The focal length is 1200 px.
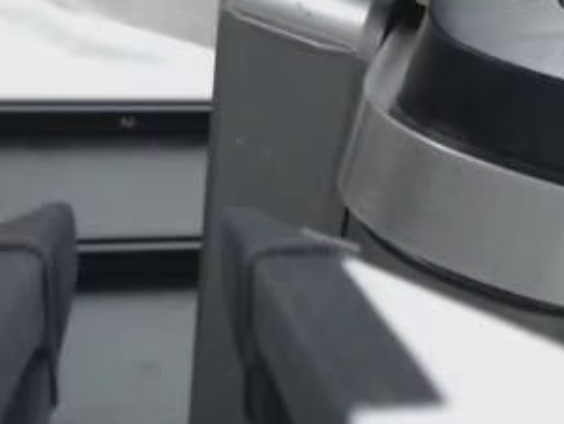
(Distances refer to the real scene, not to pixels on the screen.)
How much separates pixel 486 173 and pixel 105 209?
0.502 meters

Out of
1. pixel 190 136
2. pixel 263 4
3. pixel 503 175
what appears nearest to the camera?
pixel 503 175

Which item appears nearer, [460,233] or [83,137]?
[460,233]

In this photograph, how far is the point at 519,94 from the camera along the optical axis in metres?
0.297

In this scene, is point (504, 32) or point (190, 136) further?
point (190, 136)

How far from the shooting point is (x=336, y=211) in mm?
424

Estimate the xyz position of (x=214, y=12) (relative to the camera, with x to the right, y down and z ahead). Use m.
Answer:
(-0.057, -0.169, 1.012)

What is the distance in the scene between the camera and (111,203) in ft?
2.565

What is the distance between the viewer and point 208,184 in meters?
0.454

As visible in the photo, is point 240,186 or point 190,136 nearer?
point 240,186

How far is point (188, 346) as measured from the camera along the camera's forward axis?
68.4 centimetres

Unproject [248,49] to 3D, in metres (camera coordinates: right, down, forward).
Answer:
(-0.012, -0.056, 0.411)

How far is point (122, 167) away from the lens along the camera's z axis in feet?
2.699

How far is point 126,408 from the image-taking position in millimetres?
631

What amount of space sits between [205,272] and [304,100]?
0.097 meters

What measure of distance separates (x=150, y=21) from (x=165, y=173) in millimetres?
249

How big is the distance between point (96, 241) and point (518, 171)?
18.01 inches

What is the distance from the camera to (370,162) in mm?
328

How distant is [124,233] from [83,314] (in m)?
0.079

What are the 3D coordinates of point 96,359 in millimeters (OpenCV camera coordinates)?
(-103, 82, 658)

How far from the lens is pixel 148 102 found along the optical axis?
34.54 inches

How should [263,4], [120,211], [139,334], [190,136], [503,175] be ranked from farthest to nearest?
[190,136] > [120,211] > [139,334] > [263,4] > [503,175]

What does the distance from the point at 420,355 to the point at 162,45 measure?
944 millimetres
